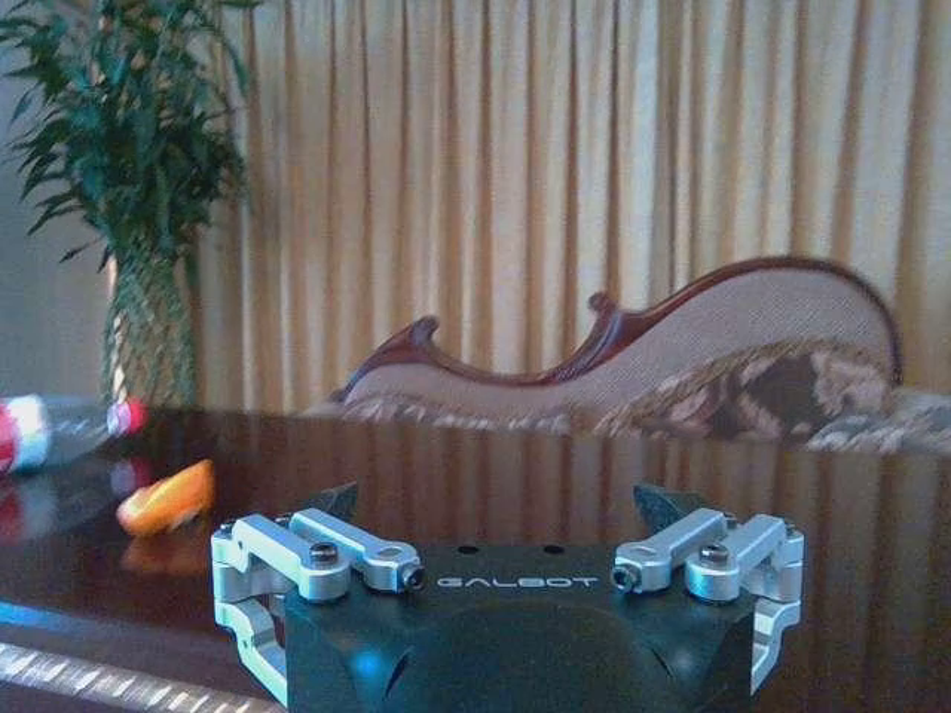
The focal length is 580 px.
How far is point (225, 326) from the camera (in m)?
2.724
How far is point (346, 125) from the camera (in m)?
2.487
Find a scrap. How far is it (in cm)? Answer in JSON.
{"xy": [168, 498], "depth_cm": 37.4}
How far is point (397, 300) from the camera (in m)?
2.518
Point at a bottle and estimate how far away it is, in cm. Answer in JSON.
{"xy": [51, 428], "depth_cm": 49.8}
